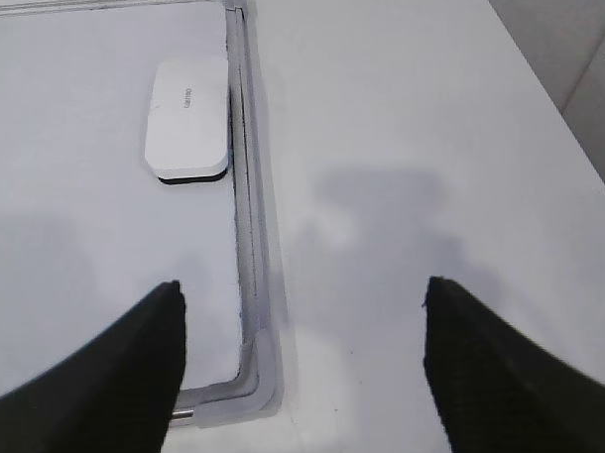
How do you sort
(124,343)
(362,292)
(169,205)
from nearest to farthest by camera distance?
(124,343)
(362,292)
(169,205)

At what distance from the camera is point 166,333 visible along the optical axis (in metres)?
0.10

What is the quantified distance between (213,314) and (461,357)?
243 mm

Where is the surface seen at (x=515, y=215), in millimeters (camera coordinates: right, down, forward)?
(163, -8, 373)

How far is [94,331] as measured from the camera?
32.1 cm

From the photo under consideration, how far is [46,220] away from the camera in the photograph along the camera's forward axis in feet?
1.21

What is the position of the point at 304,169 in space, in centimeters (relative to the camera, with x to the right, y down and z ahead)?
(0.2, -4.7, 40.3)

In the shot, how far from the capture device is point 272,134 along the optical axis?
0.43 metres

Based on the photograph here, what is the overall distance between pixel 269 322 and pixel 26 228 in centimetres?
19.8

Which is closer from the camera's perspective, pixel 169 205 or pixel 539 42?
pixel 169 205

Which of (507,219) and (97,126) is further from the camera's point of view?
(97,126)

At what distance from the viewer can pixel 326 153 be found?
41.3 centimetres

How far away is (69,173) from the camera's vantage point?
0.40 m

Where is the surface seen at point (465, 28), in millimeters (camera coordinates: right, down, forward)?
(173, -210, 510)

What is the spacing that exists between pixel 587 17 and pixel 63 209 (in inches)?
30.05

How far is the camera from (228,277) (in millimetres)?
337

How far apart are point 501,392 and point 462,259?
0.28m

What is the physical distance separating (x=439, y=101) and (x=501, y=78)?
71mm

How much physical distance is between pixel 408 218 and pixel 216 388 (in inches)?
7.31

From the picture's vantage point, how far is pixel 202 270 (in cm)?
34.2

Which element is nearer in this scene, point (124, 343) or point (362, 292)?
point (124, 343)

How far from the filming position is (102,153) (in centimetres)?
41.0

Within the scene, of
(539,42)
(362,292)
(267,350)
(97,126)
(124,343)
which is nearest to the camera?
(124,343)
